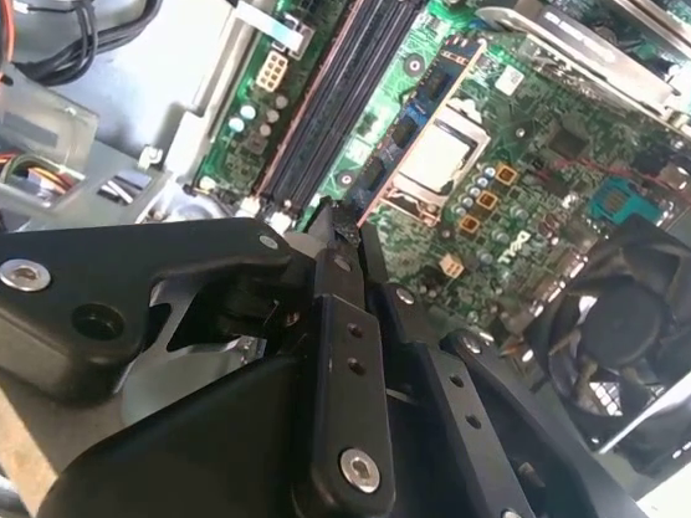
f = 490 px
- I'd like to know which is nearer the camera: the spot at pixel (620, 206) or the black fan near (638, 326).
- the black fan near (638, 326)
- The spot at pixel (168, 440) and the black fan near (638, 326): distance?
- roughly 23.5 centimetres
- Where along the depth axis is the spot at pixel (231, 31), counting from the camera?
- roughly 27.3 centimetres
